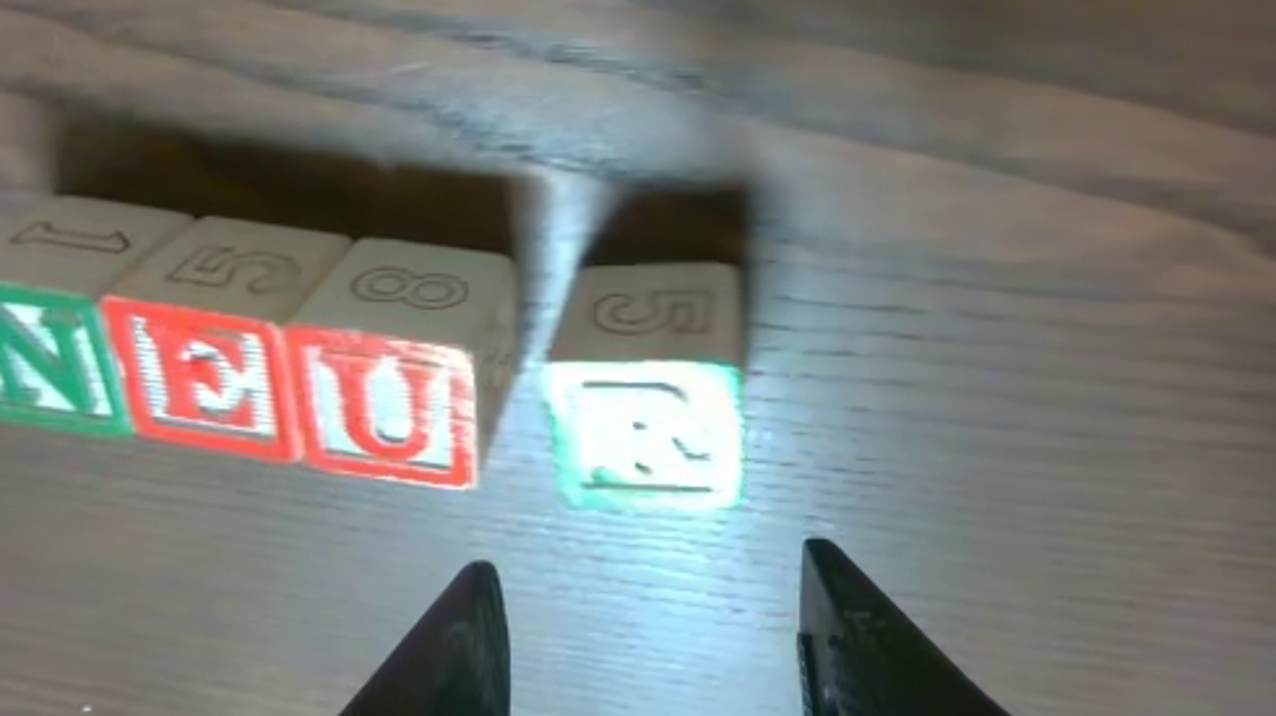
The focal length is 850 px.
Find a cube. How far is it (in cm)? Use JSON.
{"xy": [19, 287], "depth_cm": 13.2}
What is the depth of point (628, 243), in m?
0.15
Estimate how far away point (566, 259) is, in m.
0.15
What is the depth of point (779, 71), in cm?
13.0
